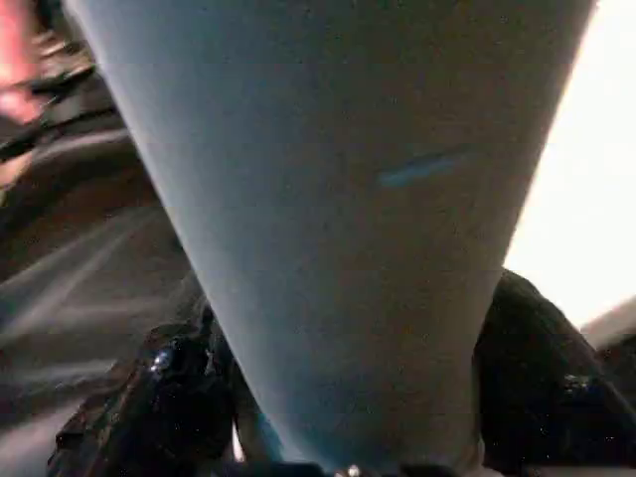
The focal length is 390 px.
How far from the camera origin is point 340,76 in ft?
0.121

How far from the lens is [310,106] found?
38mm

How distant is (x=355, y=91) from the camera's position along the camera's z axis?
0.123 feet

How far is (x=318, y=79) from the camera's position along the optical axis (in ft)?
0.121

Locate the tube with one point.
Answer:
(349, 198)

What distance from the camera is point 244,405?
8.1cm

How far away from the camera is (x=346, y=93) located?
0.038 meters

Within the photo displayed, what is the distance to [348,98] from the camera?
0.125 ft
